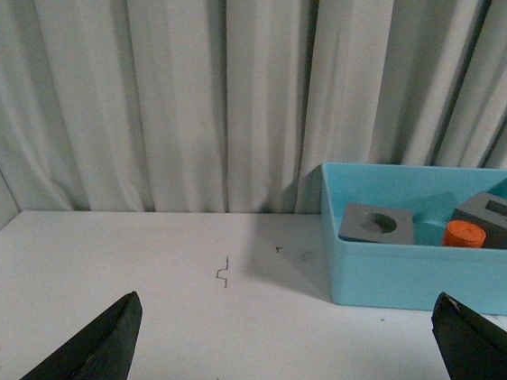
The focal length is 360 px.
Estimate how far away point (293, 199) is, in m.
0.640
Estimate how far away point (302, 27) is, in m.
0.487
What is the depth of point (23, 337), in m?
0.420
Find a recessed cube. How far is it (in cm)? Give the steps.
Position in the image: (370, 224)
Opposite edges: (342, 221), (412, 226)
Size in the image = √((412 − 342)² + (226 − 221)²) = 70 px
Actual size ≈ 9.1 cm
Depth = focal length × actual size ÷ size in the image = 360 × 9.1 ÷ 70 = 46.8 cm
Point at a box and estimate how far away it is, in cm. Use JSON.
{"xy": [404, 276], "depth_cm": 42.2}
